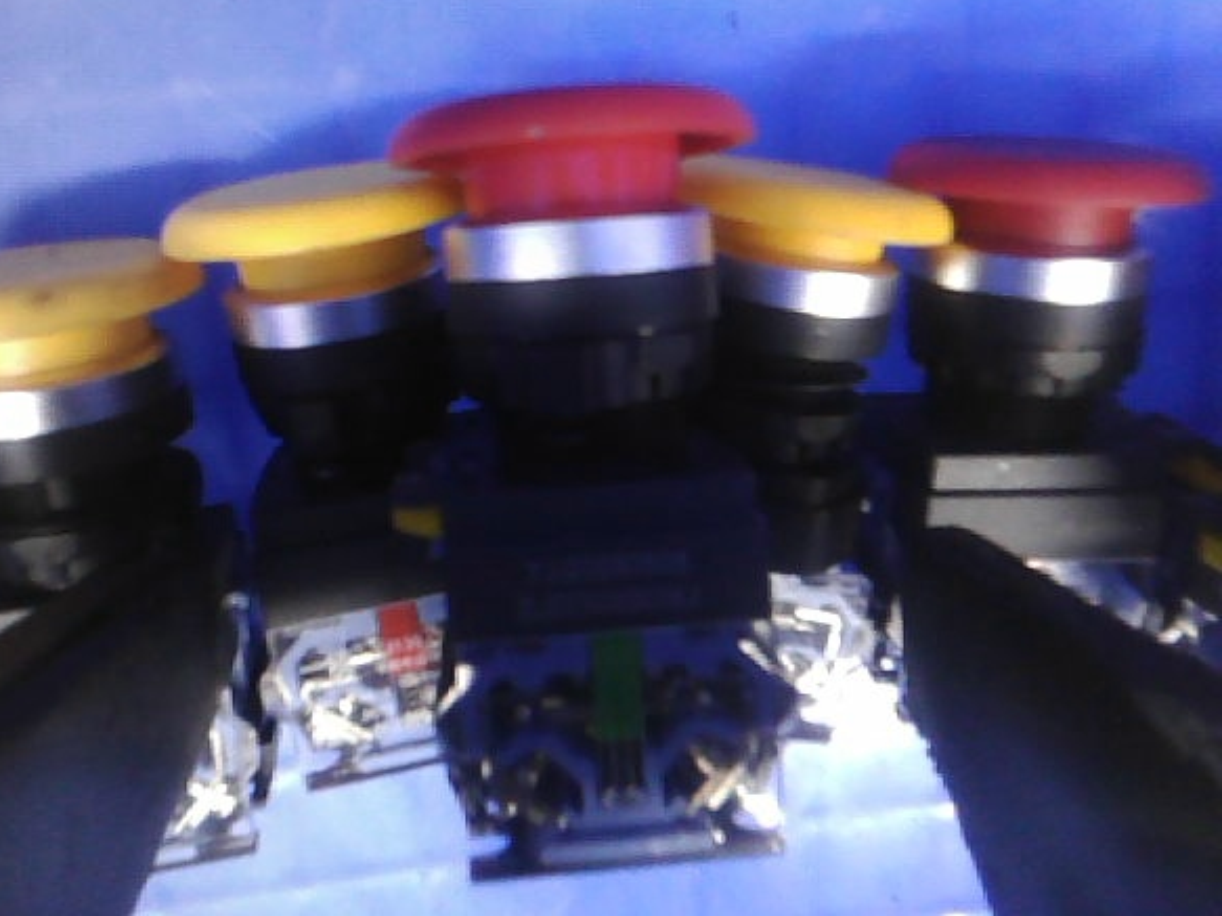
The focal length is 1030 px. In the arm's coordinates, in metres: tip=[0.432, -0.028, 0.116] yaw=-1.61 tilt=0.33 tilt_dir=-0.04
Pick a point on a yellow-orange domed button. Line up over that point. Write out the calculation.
Yellow-orange domed button: at (315, 233)
Going straight down, the gripper lands at: (549, 664)
Error right in the picture ≈ -0.026 m
Error up in the picture ≈ 0.047 m
Picture right, in the arm's axes = (cos(yaw), sin(yaw)) = (cos(-1.61), sin(-1.61)) = (-0.039, -0.999)
Picture up, in the arm's axes = (-sin(yaw), cos(yaw)) = (0.999, -0.039)
Move = error right × picture right + error up × picture up = -0.026 × (-0.039, -0.999) + 0.047 × (0.999, -0.039) = (0.048, 0.024) m
Goal = tip + move = (0.432, -0.028) + (0.048, 0.024) = (0.480, -0.004) m
Length of the move = √(0.048² + 0.024²) = 0.054 m
Lined up to begin with (within 0.02 m)? 0.054 ≥ 0.02, so no
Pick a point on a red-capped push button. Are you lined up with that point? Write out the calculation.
Red-capped push button: at (596, 149)
Going straight down, the gripper lands at: (549, 664)
Error right in the picture ≈ 0.002 m
Error up in the picture ≈ 0.054 m
Picture right, in the arm's axes = (cos(yaw), sin(yaw)) = (cos(-1.61), sin(-1.61)) = (-0.039, -0.999)
Picture up, in the arm's axes = (-sin(yaw), cos(yaw)) = (0.999, -0.039)
Move = error right × picture right + error up × picture up = 0.002 × (-0.039, -0.999) + 0.054 × (0.999, -0.039) = (0.054, -0.004) m
Goal = tip + move = (0.432, -0.028) + (0.054, -0.004) = (0.486, -0.032) m
Length of the move = √(0.054² + (-0.004)²) = 0.054 m
Lined up (within 0.02 m)? 0.054 ≥ 0.02, so no
